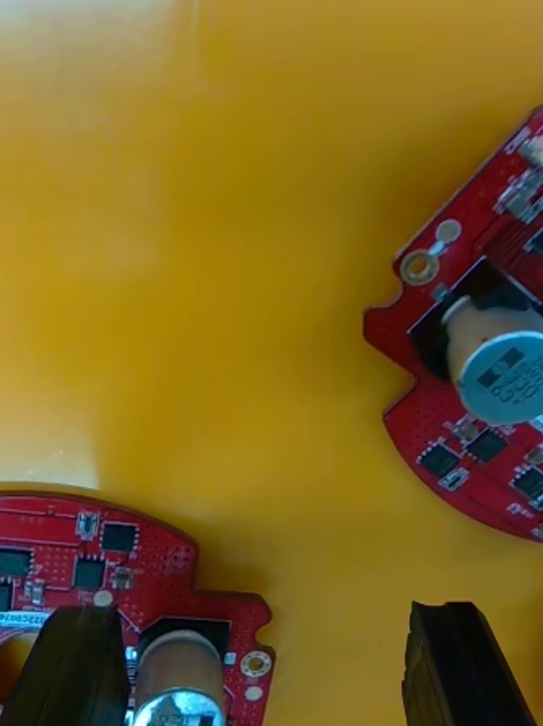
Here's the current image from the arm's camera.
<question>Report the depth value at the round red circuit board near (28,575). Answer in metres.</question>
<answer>Approximately 0.119 metres</answer>
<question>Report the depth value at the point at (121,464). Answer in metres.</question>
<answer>Approximately 0.116 metres</answer>
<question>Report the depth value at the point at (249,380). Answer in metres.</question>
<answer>Approximately 0.112 metres</answer>
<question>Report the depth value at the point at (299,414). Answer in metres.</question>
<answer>Approximately 0.115 metres</answer>
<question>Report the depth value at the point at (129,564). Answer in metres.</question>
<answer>Approximately 0.121 metres</answer>
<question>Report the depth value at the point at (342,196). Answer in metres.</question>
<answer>Approximately 0.099 metres</answer>
